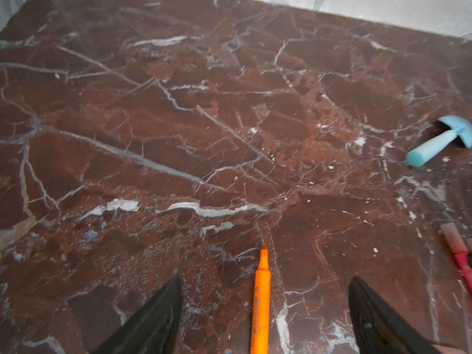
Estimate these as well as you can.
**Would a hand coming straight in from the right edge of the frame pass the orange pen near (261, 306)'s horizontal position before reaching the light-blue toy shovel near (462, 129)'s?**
no

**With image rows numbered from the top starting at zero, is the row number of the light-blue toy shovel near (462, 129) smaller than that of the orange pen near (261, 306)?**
yes

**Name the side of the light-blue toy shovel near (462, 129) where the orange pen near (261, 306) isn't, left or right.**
right

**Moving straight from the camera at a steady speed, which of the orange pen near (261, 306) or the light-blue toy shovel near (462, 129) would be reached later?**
the light-blue toy shovel

